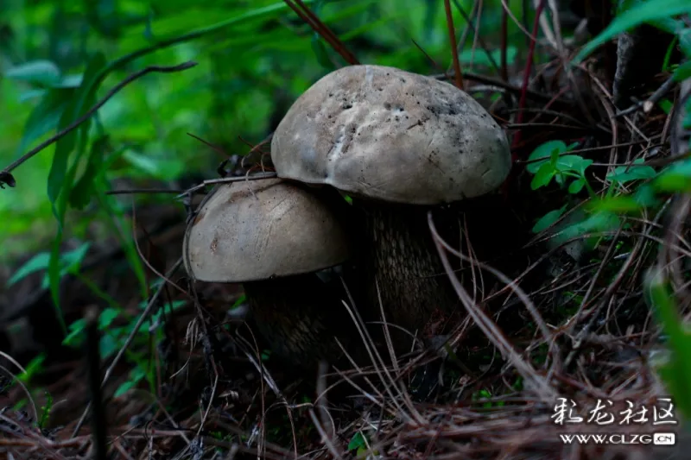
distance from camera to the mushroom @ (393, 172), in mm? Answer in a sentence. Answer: The distance between the lens and the mushroom @ (393, 172) is 251 mm.
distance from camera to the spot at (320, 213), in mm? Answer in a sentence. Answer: The distance between the lens and the spot at (320, 213) is 281 mm.
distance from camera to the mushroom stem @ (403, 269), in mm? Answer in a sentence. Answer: The distance between the lens and the mushroom stem @ (403, 269) is 296 mm.
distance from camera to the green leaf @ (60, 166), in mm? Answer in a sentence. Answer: The distance between the lens and the green leaf @ (60, 166) is 322 mm.
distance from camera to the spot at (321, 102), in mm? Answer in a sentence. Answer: The distance between the lens and the spot at (321, 102) is 278 mm.
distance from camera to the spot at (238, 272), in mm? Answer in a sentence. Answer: The distance between the lens and the spot at (238, 272) is 270 mm.
